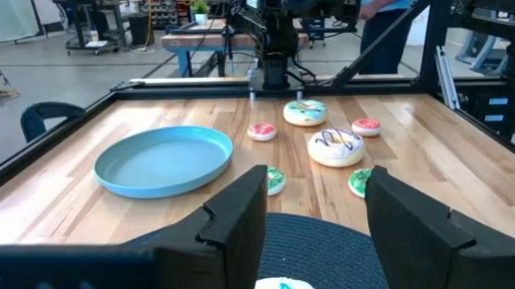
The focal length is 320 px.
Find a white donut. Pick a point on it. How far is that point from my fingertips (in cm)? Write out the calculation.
Where the fingertips would meet: at (322, 183), depth ≈ 11.0 cm
White donut: at (335, 145), depth ≈ 46.3 cm
Forward = object depth - fingertip depth = 46.3 - 11.0 = 35.3 cm
Right of the fingertips ≈ 5.2 cm
Down from the fingertips ≈ 0.8 cm
Distance = √(forward² + right² + down²) = √(35.3² + 5.2² + 0.8²) = 35.7 cm
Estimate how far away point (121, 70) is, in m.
4.16
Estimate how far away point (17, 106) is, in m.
3.30
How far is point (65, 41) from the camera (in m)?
5.33
